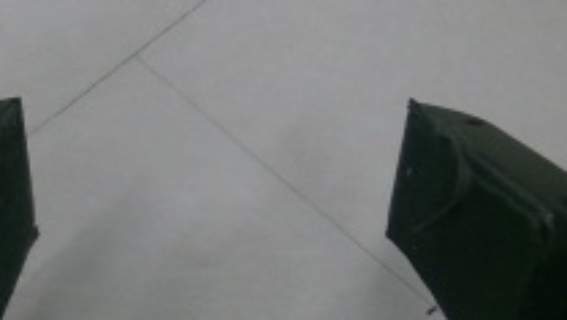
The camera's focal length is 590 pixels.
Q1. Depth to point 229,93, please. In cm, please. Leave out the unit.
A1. 14.2

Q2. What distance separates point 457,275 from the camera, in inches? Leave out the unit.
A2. 3.7

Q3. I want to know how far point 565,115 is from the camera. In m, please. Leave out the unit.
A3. 0.154

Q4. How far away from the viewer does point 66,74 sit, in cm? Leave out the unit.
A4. 13.7

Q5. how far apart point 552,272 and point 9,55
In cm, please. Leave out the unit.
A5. 12.2

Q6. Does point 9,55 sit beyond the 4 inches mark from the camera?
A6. yes

